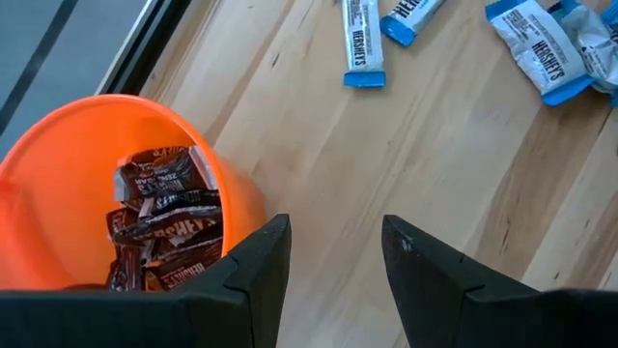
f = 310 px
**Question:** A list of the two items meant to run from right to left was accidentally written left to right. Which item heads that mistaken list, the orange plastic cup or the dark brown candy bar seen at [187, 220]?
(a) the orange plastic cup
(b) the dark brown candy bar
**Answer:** (a)

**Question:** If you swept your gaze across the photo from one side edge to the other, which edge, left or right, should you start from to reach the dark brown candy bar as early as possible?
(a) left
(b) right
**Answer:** (a)

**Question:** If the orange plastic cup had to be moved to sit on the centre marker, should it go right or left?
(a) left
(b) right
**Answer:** (b)

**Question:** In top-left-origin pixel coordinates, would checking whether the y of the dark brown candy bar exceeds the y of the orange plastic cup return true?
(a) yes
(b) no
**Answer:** (a)

